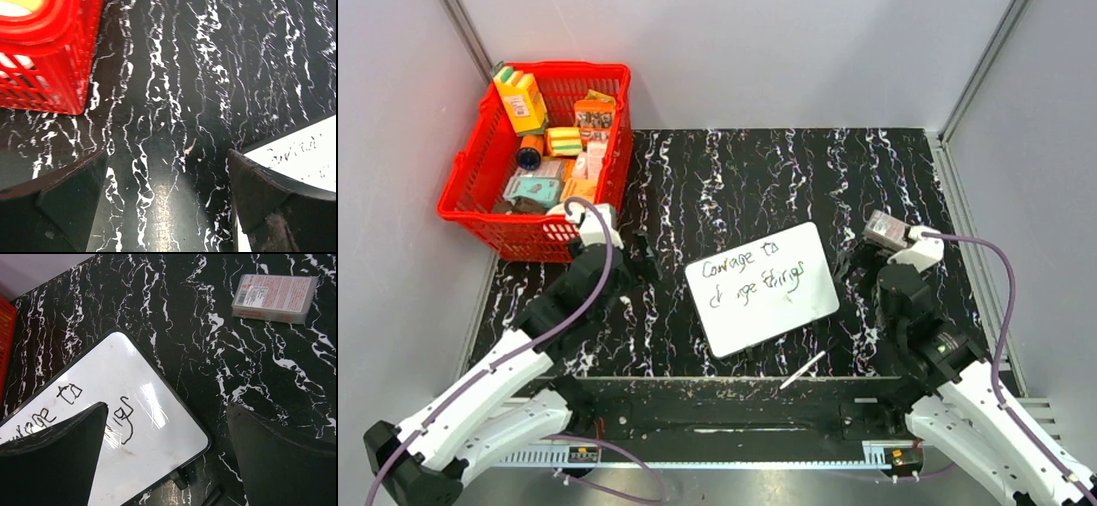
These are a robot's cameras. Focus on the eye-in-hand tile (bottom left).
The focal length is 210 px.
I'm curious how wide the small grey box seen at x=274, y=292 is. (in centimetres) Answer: About 7.3 centimeters.
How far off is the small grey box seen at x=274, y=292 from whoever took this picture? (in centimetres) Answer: About 31.9 centimeters.
